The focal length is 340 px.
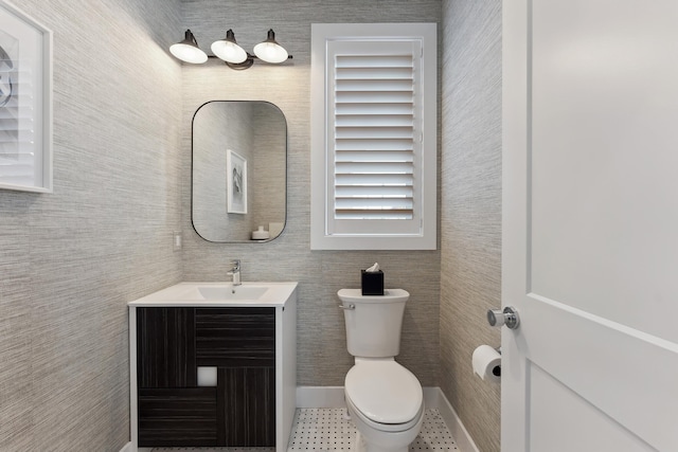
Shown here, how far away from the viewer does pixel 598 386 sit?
1.93 feet

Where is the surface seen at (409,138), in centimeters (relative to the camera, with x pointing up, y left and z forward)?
(54, -43, 208)

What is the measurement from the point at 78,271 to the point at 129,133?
70 centimetres

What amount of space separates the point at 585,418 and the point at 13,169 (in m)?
1.59

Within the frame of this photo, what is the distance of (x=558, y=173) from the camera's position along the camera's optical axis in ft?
2.28

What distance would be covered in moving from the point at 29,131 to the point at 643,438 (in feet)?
5.49

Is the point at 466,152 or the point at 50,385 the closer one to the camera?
the point at 50,385

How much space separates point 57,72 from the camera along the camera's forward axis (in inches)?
47.0

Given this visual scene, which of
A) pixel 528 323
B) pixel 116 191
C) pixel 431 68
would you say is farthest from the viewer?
pixel 431 68

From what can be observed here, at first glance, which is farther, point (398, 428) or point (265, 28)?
point (265, 28)

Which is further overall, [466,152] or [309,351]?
[309,351]

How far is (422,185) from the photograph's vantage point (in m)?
2.08

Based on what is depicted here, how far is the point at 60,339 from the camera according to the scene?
121 centimetres

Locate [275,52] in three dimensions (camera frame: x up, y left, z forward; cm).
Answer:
(100, 36, 194)

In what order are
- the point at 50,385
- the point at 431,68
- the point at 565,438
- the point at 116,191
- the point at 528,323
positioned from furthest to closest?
the point at 431,68
the point at 116,191
the point at 50,385
the point at 528,323
the point at 565,438

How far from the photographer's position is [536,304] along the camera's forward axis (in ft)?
2.50

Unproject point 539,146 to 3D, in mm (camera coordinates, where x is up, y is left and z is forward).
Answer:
(178, -450, 756)

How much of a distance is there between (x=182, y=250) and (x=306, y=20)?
162cm

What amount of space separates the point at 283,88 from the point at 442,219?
1274mm

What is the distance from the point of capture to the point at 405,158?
6.84ft

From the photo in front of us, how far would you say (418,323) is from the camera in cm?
211

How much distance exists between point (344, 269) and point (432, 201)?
684 mm

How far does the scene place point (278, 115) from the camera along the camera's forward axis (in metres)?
2.10
